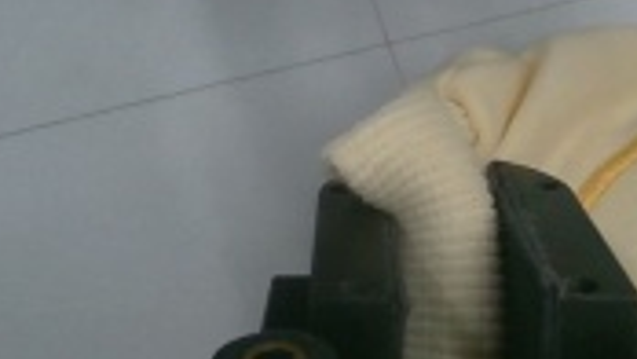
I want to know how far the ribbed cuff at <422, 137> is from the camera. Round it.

about 4 in

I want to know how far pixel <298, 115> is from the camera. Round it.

about 6 in

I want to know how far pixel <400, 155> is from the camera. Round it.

about 4 in

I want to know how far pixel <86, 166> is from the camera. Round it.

about 6 in

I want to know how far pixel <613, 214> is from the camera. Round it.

about 4 in

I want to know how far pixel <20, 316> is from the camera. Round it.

about 5 in

